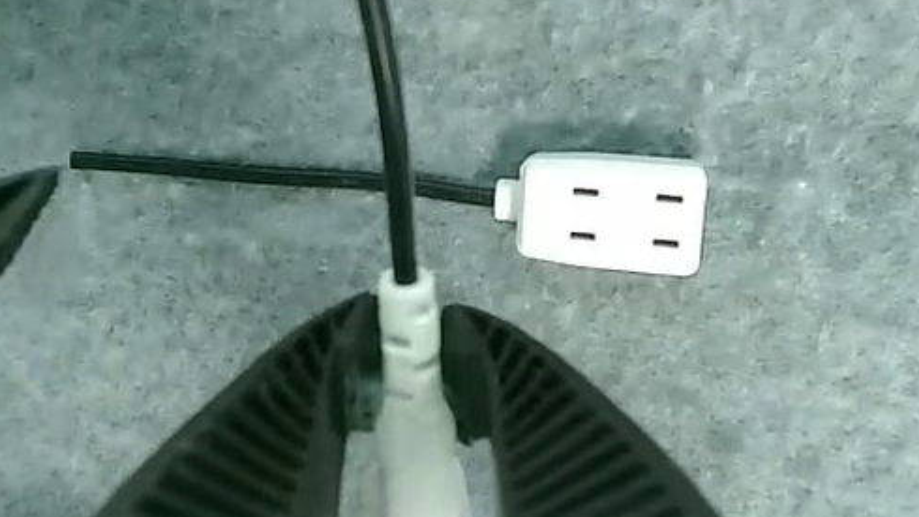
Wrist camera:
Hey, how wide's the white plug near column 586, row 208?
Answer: 31 mm.
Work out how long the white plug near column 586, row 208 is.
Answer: 57 mm.
